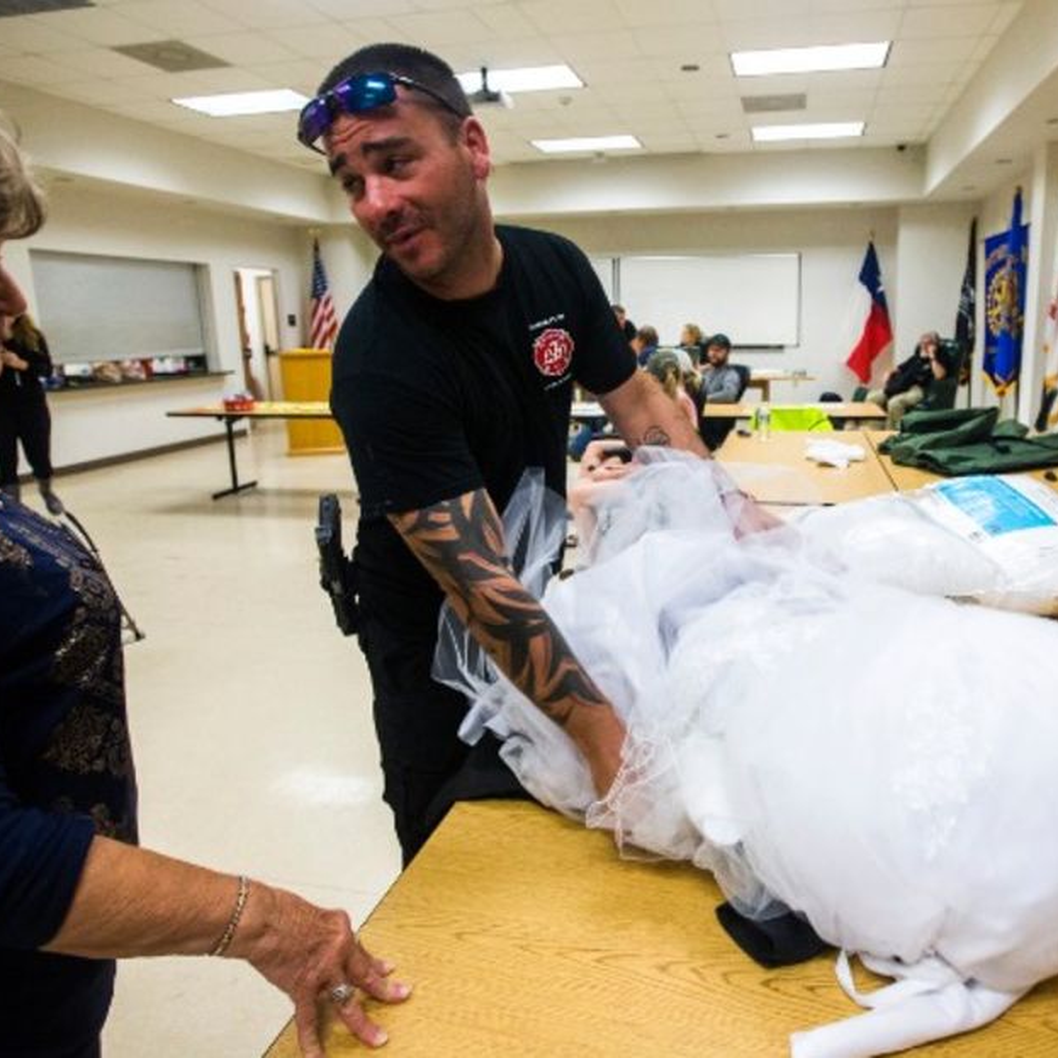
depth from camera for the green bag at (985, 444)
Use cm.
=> 296.1 centimeters
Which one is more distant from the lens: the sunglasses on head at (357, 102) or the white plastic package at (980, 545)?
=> the white plastic package
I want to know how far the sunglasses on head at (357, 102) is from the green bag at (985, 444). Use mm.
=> 2270 millimeters
